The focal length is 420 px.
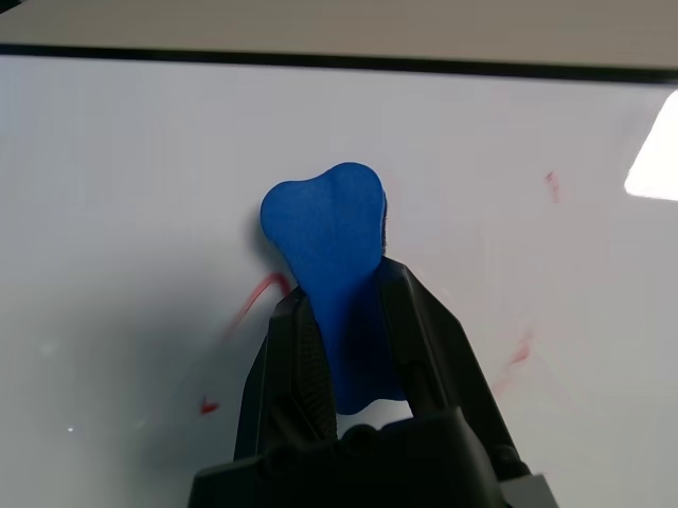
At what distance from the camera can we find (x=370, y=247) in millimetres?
125

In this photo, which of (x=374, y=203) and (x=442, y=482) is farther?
(x=374, y=203)

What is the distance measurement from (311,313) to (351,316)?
0.039 feet

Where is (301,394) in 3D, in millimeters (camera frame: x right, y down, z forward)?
(-7, 30, 88)

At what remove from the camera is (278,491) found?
0.213ft

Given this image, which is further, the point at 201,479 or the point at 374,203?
the point at 374,203

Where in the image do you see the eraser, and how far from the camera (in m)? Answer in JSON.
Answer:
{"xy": [329, 277], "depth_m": 0.124}

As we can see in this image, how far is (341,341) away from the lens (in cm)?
12.5

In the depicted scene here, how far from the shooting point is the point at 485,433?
2.91 inches

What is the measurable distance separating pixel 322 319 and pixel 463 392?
5.1 centimetres

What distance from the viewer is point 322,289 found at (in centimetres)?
12.4

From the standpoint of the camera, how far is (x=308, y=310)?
12.0cm

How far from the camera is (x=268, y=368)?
0.093 metres

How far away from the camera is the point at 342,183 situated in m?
0.126

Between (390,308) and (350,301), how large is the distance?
28mm

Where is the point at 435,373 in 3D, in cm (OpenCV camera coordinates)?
(2.0, 2.4, 8.2)
